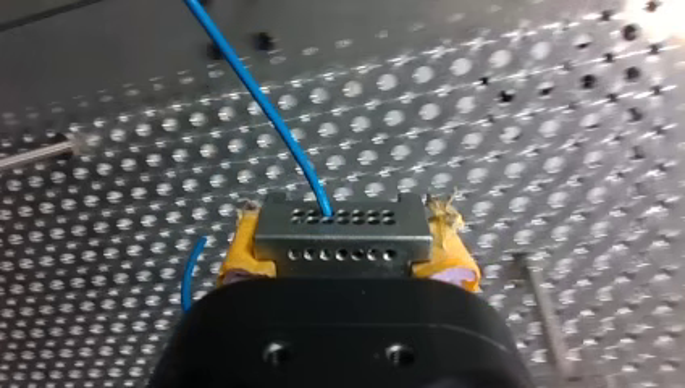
Distance of the surface at column 382, row 254 from the lens? around 118 millimeters
Compare the surface at column 235, row 359 with the surface at column 483, row 125: which one is closer to the camera? the surface at column 235, row 359
Depth-wise, the surface at column 627, row 36 or the surface at column 380, row 327: which comes first? the surface at column 380, row 327
Find the distance between the surface at column 380, row 327 and the surface at column 382, row 254. around 40 millimeters
Roughly how far is the surface at column 139, row 207 from the surface at column 483, row 125 in the actual scene? around 231 millimeters
I need the actual distance from the surface at column 235, row 359 to the surface at column 272, row 354, not the on-screen one. around 6 millimeters
The surface at column 139, row 207 is how far from the camera? around 333 millimeters
